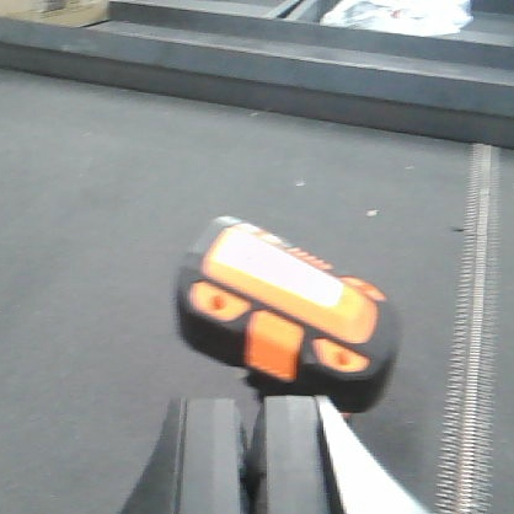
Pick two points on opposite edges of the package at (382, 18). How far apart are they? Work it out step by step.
Actual size ≈ 36.7 cm
Edges: (322, 18), (471, 18)
Apparent size = 471 − 322 = 149 px
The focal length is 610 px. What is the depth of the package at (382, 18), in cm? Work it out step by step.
Depth = focal length × actual size / apparent size = 610 × 36.7 / 149 = 150.2 cm
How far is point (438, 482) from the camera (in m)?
0.40
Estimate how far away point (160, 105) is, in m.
0.87
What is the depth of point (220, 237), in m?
0.28
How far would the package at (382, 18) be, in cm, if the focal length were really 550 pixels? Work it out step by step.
Depth = focal length × actual size / apparent size = 550 × 36.7 / 149 = 135.5 cm
